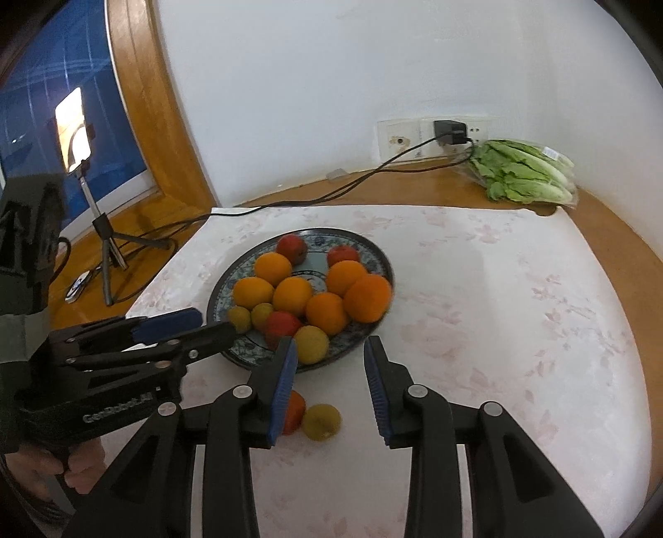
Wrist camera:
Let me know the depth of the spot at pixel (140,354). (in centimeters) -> 9.1 cm
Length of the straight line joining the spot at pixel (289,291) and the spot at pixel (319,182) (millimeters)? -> 319 mm
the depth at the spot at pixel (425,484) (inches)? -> 1.6 in
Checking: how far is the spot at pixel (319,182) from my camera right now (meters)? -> 0.458 m
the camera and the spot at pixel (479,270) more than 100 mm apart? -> yes
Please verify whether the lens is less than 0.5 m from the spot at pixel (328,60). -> yes
